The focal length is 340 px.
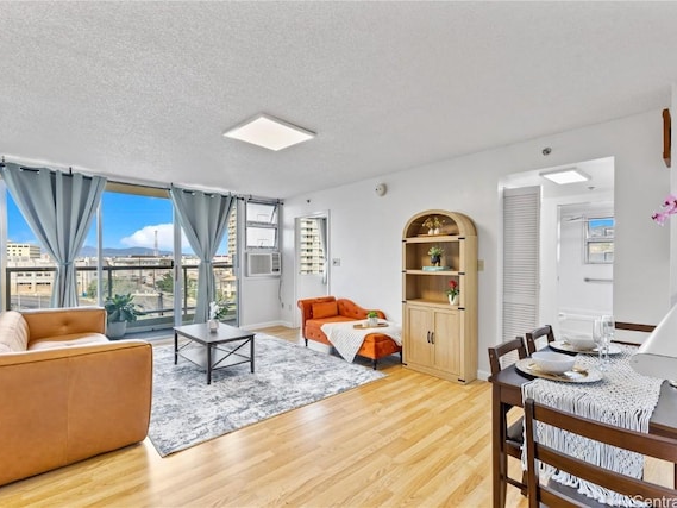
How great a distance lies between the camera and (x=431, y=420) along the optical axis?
9.11 feet

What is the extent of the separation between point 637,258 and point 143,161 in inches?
198

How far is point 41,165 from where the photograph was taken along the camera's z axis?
4.26 metres

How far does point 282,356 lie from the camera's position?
4.47 meters

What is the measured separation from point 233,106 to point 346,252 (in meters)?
3.21

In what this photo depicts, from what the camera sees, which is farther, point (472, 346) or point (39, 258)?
point (39, 258)

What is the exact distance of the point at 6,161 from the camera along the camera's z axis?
13.2ft

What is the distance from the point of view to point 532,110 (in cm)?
272

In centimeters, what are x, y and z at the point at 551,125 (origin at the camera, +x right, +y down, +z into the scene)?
(187, -113, 303)

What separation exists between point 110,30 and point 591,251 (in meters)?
7.29

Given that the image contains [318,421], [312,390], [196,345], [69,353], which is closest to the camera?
[69,353]

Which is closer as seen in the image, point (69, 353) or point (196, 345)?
point (69, 353)

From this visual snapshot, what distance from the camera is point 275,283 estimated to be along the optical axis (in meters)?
6.71

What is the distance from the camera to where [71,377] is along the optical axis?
82.8 inches

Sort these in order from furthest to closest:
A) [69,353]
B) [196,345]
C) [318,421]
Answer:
[196,345]
[318,421]
[69,353]

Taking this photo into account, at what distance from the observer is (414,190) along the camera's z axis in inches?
175

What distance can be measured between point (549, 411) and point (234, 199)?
582 centimetres

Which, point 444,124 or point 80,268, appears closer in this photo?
point 444,124

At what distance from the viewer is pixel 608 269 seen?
5992 mm

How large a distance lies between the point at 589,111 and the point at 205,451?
3.83 meters

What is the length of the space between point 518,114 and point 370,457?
2.82 m

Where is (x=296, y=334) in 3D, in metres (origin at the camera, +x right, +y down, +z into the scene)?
(-0.71, 1.37, 5.81)

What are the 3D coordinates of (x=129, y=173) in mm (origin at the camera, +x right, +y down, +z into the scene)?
(-2853, -1101, 4627)
